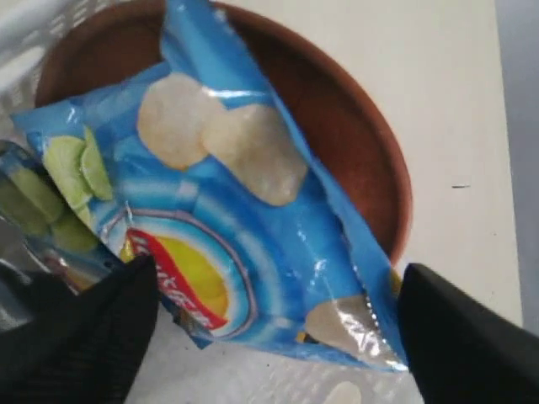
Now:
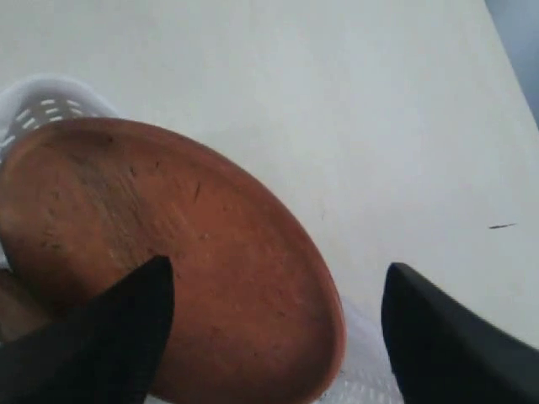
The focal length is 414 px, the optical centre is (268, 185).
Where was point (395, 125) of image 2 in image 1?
[397, 75]
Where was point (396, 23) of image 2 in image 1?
out of view
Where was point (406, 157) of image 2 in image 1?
[400, 108]
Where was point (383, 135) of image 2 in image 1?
[386, 83]
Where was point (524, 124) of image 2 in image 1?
[492, 97]
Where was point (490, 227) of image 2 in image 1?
[452, 186]
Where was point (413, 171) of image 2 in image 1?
[403, 122]
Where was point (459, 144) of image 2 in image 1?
[442, 104]
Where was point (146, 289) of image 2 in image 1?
on the gripper
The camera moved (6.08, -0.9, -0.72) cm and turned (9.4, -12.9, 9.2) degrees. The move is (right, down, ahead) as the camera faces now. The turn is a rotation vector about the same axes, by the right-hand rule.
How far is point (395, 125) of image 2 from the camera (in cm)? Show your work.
Match in image 1: (397, 75)
Lens distortion: small
Without the rotation = (397, 75) rotated by (-9.4, 12.9, -9.2) degrees = (486, 110)
Shift in x = 486 - 395 = 91 px
Pixels from centre = 486 - 268 = 218 px
Depth = (focal length × move right - pixels from centre × move ahead) / shift = (414 × 6.08 - 218 × (-0.72)) / 91 = (2517.12 - (-156.96)) / 91 = 2674.08 / 91 = 29.4 cm
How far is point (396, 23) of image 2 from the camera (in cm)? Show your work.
Match in image 1: out of view, so can't triangulate
Estimated depth ≈ 31.0 cm
